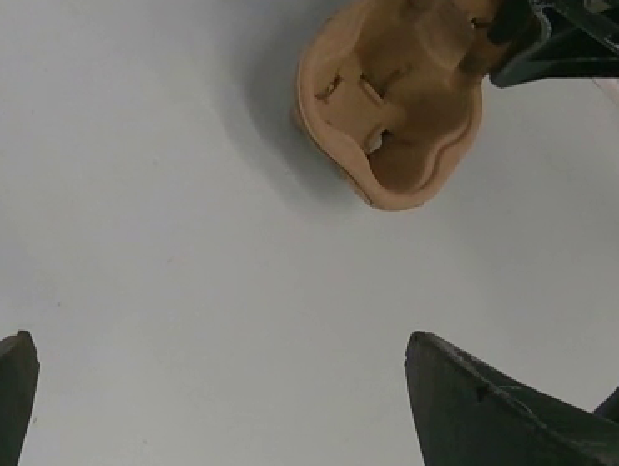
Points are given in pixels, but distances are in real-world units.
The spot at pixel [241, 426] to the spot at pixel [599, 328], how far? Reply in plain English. About 11.3 inches.
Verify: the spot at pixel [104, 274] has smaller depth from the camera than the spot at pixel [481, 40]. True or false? True.
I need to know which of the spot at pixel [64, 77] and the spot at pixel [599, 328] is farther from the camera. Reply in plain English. That's the spot at pixel [599, 328].
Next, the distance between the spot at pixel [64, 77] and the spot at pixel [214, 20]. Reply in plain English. Roughly 3.6 inches in a straight line.
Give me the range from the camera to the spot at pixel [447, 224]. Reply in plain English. I'd estimate 16.9 inches.
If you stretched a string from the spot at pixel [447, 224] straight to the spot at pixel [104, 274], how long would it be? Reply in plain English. Looks like 8.7 inches.
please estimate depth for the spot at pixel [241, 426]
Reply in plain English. The depth is 13.5 inches.
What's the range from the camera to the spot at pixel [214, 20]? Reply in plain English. Roughly 14.1 inches.
